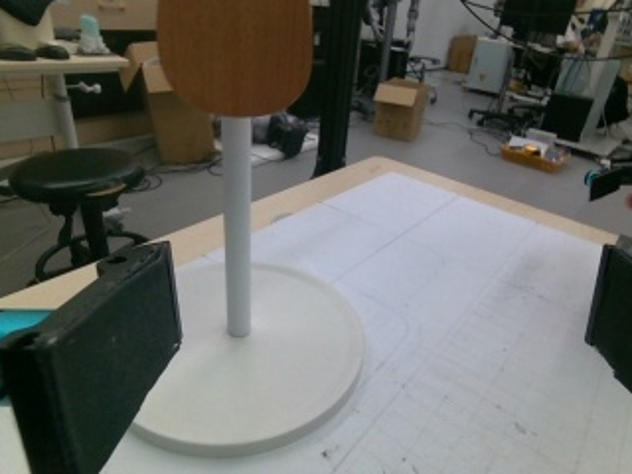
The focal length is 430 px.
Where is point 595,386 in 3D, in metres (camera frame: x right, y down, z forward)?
(0.236, 0.126, 0.347)

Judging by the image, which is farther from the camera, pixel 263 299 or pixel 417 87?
pixel 417 87

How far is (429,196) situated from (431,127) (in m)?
3.044

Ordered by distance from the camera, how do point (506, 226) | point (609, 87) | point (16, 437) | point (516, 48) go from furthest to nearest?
1. point (516, 48)
2. point (609, 87)
3. point (506, 226)
4. point (16, 437)

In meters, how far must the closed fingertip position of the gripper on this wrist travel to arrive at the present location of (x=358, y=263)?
0.373

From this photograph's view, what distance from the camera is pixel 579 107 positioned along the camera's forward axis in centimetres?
309.7

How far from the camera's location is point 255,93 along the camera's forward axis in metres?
0.239

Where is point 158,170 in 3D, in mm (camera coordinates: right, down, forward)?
(-814, -345, 2278)

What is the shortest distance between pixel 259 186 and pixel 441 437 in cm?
196.1

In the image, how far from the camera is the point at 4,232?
1.663 meters

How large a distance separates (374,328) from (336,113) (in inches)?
49.93

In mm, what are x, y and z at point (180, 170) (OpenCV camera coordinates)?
(-708, -349, 2299)

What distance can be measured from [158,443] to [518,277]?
0.401 metres

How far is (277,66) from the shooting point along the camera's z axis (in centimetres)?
23.6

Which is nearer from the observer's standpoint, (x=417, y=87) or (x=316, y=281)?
(x=316, y=281)

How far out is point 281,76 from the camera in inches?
9.39

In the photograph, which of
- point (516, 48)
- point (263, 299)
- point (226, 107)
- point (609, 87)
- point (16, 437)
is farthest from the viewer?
point (516, 48)

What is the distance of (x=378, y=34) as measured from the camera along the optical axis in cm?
354.6

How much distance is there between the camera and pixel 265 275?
0.430 meters

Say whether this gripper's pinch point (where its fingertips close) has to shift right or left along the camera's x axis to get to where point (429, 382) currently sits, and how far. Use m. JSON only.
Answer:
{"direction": "right", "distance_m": 0.076}

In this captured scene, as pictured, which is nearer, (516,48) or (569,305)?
(569,305)

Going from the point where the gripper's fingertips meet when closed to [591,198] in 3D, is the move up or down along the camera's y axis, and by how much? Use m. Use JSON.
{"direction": "up", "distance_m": 0.045}

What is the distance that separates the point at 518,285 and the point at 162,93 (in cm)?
206.8

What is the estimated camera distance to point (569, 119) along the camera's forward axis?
10.374ft

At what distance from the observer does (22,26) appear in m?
1.362

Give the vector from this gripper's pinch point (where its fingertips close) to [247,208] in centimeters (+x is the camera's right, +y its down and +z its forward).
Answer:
(-6.3, -2.7, 18.9)

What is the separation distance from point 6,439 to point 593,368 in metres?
0.447
